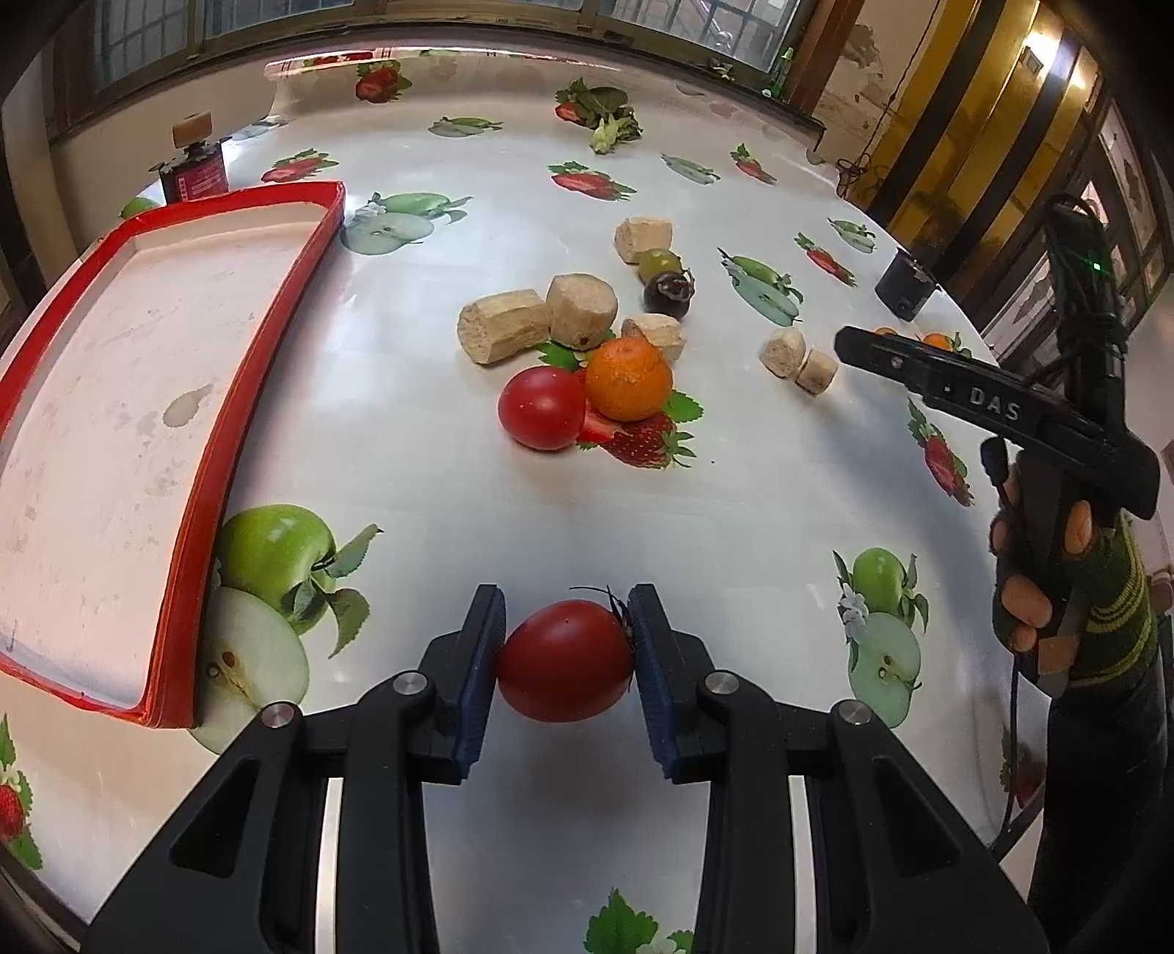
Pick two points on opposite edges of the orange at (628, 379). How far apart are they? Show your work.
Real size ≈ 3.5 cm
Endpoints: (628, 337), (628, 421)
Apparent size = 421 − 337 = 84 px
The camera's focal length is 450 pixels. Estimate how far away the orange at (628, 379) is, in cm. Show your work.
Depth = focal length × real size / apparent size = 450 × 3.5 / 84 = 18.8 cm
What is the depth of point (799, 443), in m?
0.216
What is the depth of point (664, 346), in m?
0.201
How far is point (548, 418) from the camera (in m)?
0.160
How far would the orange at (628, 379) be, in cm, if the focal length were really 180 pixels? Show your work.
Depth = focal length × real size / apparent size = 180 × 3.5 / 84 = 7.5 cm
